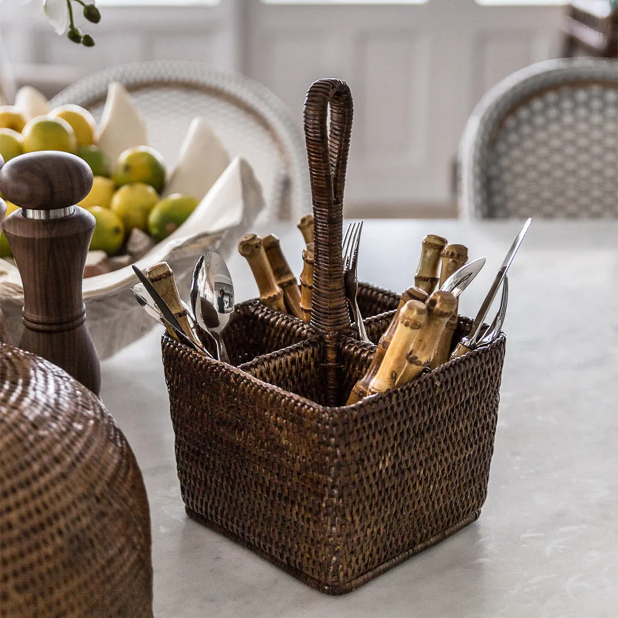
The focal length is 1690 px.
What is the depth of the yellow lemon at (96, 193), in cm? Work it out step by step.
Edges: (77, 204), (114, 182)
Real span across the line of sight ≈ 4.6 cm
Apparent span = √((114 - 77)² + (204 - 182)²) = 43 px
Depth = focal length · real span / apparent span = 1690 · 4.6 / 43 = 180.8 cm
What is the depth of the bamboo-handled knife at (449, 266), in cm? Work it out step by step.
Edges: (456, 243), (444, 363)
Real span across the line of sight ≈ 10.4 cm
Apparent span = √((456 - 444)² + (363 - 243)²) = 121 px
Depth = focal length · real span / apparent span = 1690 · 10.4 / 121 = 145.3 cm
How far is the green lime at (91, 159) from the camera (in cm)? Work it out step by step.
Edges: (84, 146), (109, 177)
Real span across the line of sight ≈ 4.3 cm
Apparent span = √((109 - 84)² + (177 - 146)²) = 40 px
Depth = focal length · real span / apparent span = 1690 · 4.3 / 40 = 181.7 cm
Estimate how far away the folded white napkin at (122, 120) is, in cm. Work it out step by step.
Edges: (111, 82), (147, 144)
Real span across the line of sight ≈ 8.3 cm
Apparent span = √((147 - 111)² + (144 - 82)²) = 72 px
Depth = focal length · real span / apparent span = 1690 · 8.3 / 72 = 194.8 cm
